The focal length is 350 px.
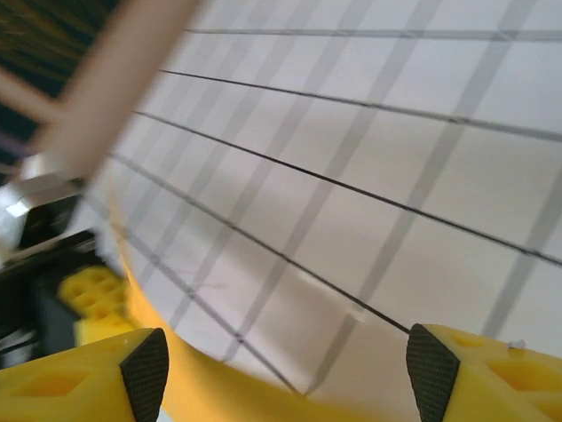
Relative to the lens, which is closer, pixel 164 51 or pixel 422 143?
pixel 422 143

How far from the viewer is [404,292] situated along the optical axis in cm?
30.7

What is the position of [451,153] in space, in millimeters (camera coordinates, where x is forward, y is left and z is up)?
(333, -162, 55)

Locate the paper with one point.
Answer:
(217, 398)

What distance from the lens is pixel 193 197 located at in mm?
514

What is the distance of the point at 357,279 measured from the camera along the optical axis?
33.4cm

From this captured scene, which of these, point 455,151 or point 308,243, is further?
point 308,243

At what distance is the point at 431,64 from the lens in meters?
0.382

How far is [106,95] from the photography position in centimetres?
71.0

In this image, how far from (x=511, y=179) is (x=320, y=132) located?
0.211 meters

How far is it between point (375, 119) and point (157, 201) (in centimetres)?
35.4

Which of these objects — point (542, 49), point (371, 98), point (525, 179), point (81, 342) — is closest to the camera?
point (81, 342)

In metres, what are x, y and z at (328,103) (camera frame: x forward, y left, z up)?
(0.442, -0.060, 0.135)

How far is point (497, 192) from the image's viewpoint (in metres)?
0.298

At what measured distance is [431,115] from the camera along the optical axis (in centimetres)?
36.0

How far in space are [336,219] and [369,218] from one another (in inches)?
1.44

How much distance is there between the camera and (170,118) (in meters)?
0.636

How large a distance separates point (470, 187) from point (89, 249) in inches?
13.16
